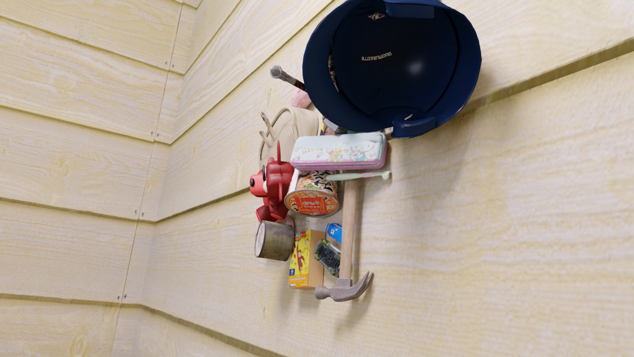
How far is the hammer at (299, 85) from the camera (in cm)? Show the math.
Edges: (272, 66), (346, 133)
Actual size parallel to the image plane ≈ 18.4 cm
Size in the image = √((346 − 272)² + (133 − 66)²) = 100 px
Focal length ≈ 450 px
Depth = focal length × actual size / size in the image = 450 × 18.4 / 100 = 82.8 cm
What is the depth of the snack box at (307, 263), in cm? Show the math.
Edges: (309, 229), (305, 289)
Actual size parallel to the image plane ≈ 13.7 cm
Size in the image = √((309 − 305)² + (289 − 229)²) = 60 px
Depth = focal length × actual size / size in the image = 450 × 13.7 / 60 = 102.8 cm
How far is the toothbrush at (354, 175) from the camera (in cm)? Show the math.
Edges: (325, 178), (390, 174)
Actual size parallel to the image plane ≈ 13.3 cm
Size in the image = √((390 − 325)² + (178 − 174)²) = 65 px
Depth = focal length × actual size / size in the image = 450 × 13.3 / 65 = 92.1 cm
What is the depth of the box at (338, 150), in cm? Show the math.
Edges: (291, 153), (386, 150)
Actual size parallel to the image plane ≈ 19.8 cm
Size in the image = √((386 − 291)² + (153 − 150)²) = 95 px
Depth = focal length × actual size / size in the image = 450 × 19.8 / 95 = 93.8 cm
